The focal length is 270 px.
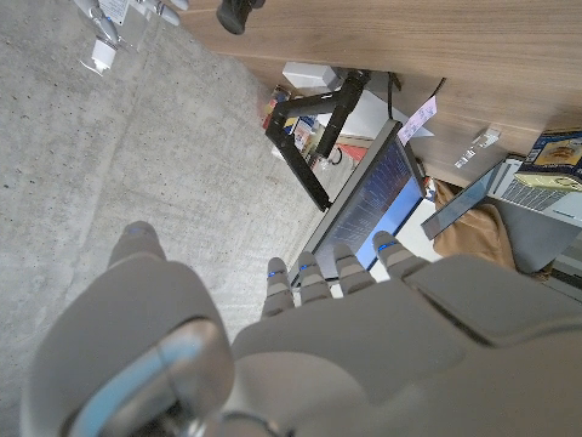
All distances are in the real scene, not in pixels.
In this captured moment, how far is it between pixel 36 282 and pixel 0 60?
0.578 m

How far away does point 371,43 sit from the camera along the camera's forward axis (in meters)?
0.484

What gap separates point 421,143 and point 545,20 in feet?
1.981

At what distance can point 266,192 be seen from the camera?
1350 mm

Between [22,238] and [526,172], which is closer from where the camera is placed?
[526,172]

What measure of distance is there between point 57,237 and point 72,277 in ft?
0.498

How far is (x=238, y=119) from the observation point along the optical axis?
3.521ft

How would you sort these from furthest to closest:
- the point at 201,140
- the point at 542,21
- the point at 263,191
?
1. the point at 263,191
2. the point at 201,140
3. the point at 542,21

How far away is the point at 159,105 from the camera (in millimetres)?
836

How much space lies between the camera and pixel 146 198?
0.909 meters

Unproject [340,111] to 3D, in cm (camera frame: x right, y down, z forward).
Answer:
(10.4, -21.9, 63.5)

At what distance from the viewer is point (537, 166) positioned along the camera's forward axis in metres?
0.548

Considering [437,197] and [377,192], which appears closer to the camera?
[377,192]

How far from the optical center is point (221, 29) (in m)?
0.710

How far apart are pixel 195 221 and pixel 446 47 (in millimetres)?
952

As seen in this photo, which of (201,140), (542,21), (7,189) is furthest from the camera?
(201,140)

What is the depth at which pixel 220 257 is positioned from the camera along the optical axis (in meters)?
1.289

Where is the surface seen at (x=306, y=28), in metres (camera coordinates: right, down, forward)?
(0.024, -0.326, 0.529)

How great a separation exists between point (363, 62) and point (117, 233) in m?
0.882

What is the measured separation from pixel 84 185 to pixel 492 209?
1723 millimetres

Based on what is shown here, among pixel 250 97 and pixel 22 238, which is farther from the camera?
pixel 250 97

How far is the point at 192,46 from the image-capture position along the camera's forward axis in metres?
0.852

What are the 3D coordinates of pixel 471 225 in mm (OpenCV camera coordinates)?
(869, 36, 1460)
